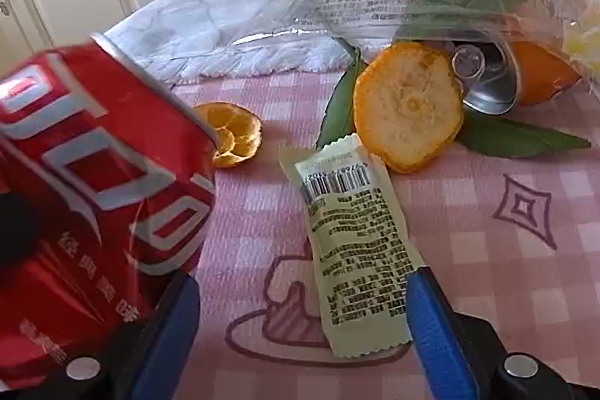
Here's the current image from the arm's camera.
Once the image is turned upside down by a half-turn rotation, is the smaller peel at x=236, y=135 on the left or right of the wrapper?
(1) left
(2) right
(2) right
If the gripper drifted off the smaller peel at x=236, y=135 and ended up over the wrapper, which way did it drift, left or right?
(1) left
(2) right
(2) right
